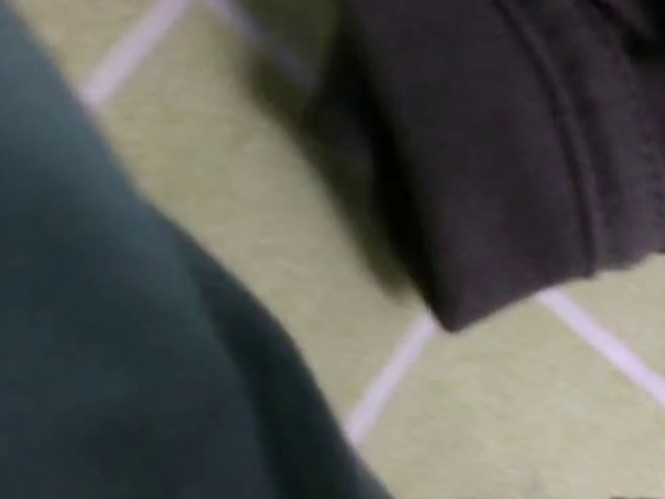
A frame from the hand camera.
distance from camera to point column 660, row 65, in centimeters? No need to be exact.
14 centimeters
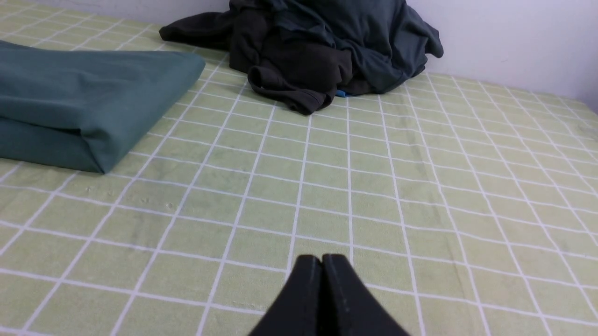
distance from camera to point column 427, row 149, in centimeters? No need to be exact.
51 centimeters
